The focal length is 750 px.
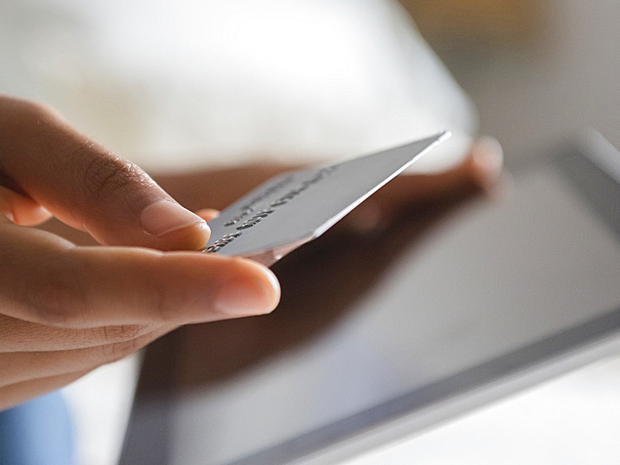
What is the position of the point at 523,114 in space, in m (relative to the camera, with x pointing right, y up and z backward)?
(0.68, 0.38, -2.41)

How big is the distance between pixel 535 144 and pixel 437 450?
193 cm

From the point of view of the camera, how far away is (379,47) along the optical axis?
1447 mm

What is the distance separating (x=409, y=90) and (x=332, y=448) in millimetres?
1266

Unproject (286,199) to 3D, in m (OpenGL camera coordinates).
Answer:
(-0.01, 0.01, -0.24)

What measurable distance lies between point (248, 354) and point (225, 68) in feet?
2.51

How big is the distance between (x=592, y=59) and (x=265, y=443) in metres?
2.21

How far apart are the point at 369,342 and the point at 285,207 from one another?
0.18m

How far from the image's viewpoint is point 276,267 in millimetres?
519

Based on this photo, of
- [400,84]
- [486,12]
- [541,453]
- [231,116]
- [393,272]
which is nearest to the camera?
[393,272]

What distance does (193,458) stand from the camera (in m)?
0.32

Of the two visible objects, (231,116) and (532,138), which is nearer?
(231,116)

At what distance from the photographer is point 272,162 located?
1.92ft

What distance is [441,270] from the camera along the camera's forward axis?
46cm

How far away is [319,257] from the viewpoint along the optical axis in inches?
20.5

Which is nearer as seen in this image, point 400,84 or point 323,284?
point 323,284

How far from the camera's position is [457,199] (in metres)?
0.59

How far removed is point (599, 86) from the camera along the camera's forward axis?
2246 mm

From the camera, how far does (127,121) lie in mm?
1009

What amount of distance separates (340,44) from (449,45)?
125 centimetres

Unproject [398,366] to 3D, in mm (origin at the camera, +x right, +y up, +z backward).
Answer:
(39, -59, -333)

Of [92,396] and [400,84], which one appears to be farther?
[400,84]

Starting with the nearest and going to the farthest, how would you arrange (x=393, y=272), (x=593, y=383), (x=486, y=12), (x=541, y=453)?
(x=393, y=272)
(x=541, y=453)
(x=593, y=383)
(x=486, y=12)
